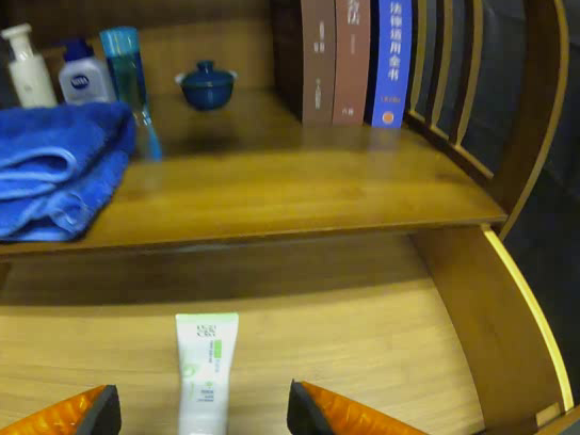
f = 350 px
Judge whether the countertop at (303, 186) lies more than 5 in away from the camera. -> Yes
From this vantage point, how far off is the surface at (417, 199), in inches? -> 10.9 in
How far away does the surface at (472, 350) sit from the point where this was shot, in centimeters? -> 27.1 cm
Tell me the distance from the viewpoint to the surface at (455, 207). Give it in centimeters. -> 27.4 cm
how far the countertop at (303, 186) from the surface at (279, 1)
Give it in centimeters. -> 28.4 cm
